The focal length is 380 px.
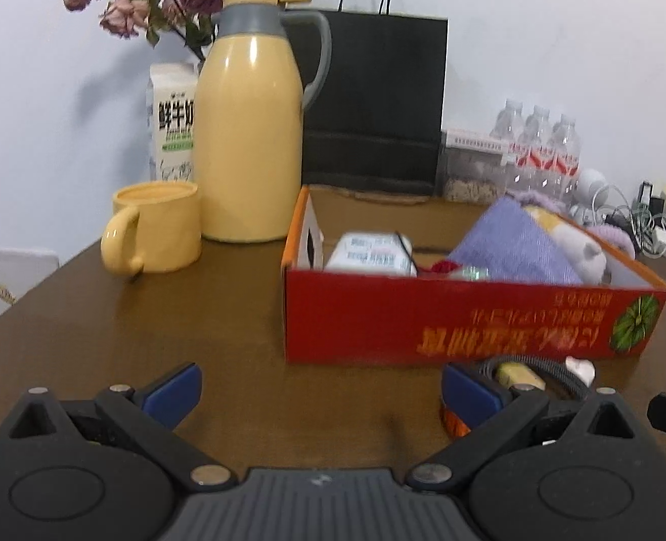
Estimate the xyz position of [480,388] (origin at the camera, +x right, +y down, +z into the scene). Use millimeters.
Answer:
(46, 36, 107)

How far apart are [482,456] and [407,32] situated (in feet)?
1.838

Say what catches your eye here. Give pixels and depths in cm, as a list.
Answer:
- white packet (369, 252): 28.1 cm
- black paper bag (375, 101): 51.4 cm
- yellow thermos jug (249, 132): 38.7 cm
- yellow mug (154, 227): 33.0 cm
- red cardboard box (467, 323): 22.7 cm

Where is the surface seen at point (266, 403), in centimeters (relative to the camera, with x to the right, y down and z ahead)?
(-3.8, 7.7, 20.6)

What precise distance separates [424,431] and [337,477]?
0.152 meters

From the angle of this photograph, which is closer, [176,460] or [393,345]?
[176,460]

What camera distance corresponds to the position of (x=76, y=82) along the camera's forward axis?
0.575 meters

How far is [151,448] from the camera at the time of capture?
0.213 ft

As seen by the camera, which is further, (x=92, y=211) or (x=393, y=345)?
(x=92, y=211)

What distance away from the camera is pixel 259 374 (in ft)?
0.752

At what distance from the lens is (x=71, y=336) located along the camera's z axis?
239 millimetres

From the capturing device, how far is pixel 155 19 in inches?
16.07

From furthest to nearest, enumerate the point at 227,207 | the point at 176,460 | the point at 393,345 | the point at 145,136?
the point at 145,136, the point at 227,207, the point at 393,345, the point at 176,460

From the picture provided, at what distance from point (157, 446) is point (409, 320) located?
7.04 inches

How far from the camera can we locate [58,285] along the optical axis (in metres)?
0.308

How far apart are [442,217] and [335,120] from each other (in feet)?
0.745

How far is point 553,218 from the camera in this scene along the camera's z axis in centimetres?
33.5

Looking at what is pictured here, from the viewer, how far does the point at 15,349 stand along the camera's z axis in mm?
211
